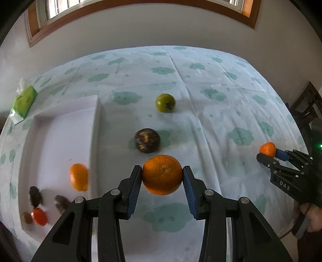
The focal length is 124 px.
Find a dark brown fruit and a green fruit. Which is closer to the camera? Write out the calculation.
Dark brown fruit: at (147, 140), depth ≈ 17.8 cm
Green fruit: at (165, 103), depth ≈ 21.1 cm
Comparison: 17.8 < 21.1
Answer: dark brown fruit
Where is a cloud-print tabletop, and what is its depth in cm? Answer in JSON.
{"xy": [221, 113], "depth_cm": 24.3}
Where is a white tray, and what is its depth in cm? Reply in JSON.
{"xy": [60, 141], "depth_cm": 18.9}
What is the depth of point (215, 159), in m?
0.189
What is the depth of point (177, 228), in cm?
13.5
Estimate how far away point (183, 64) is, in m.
0.343
